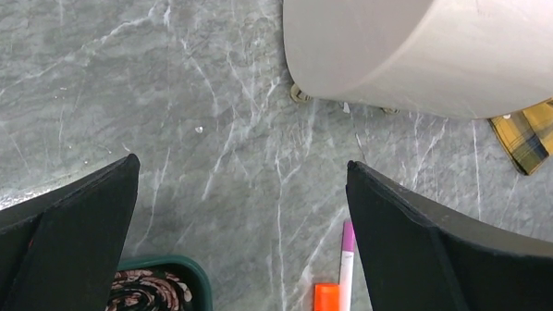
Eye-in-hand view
forward gap from fingertips along the gripper's pointing direction to the pink pen = 64 mm
the pink pen side relative to gripper (left/right) = right
